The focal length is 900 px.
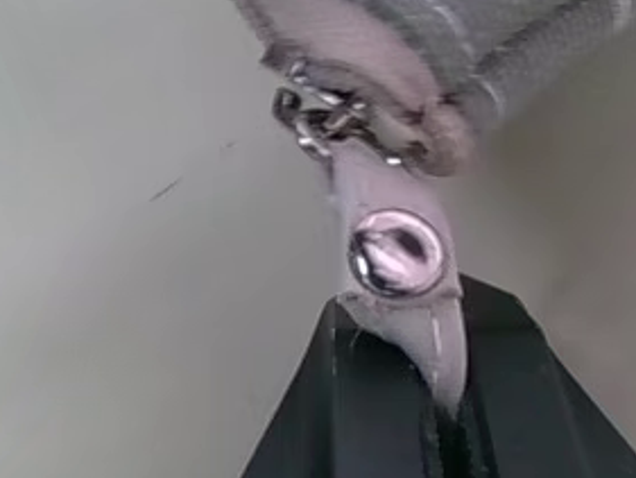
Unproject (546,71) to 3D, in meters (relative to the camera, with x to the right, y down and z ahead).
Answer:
(0.021, -0.015, 0.081)

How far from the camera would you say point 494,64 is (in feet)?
0.252

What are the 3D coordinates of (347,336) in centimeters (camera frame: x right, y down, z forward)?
(0.3, 0.8, 7.4)

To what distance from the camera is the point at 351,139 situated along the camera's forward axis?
7.8 cm

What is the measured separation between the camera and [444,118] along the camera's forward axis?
77 millimetres

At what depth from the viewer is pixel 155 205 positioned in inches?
4.35

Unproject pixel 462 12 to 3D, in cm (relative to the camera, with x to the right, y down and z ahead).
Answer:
(1.2, -1.9, 7.5)

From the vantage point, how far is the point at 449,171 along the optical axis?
0.080 metres

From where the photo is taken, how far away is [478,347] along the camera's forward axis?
0.242ft

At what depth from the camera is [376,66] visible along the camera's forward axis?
0.077 meters

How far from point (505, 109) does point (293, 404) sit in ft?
0.105

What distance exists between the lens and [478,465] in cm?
6.5

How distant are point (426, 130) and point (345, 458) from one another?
1.15 inches

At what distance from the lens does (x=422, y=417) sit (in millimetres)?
68

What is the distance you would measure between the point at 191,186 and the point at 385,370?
0.046 meters
